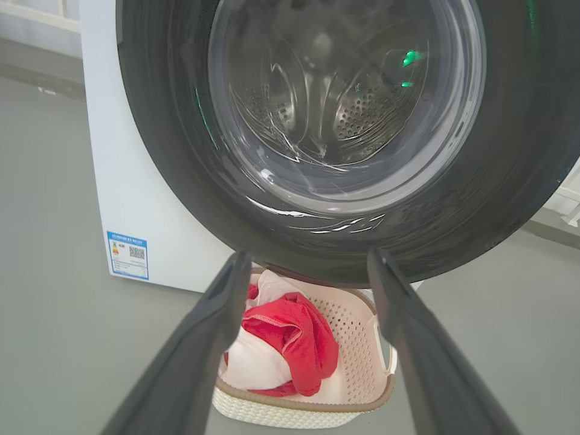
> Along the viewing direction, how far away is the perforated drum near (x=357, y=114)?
0.443 m
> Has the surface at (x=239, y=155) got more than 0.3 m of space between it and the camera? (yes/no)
yes
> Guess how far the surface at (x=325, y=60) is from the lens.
0.414 m
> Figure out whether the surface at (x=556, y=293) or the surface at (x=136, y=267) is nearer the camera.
the surface at (x=136, y=267)
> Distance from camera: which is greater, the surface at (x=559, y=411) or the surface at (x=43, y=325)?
the surface at (x=559, y=411)
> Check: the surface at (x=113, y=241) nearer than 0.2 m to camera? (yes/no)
no
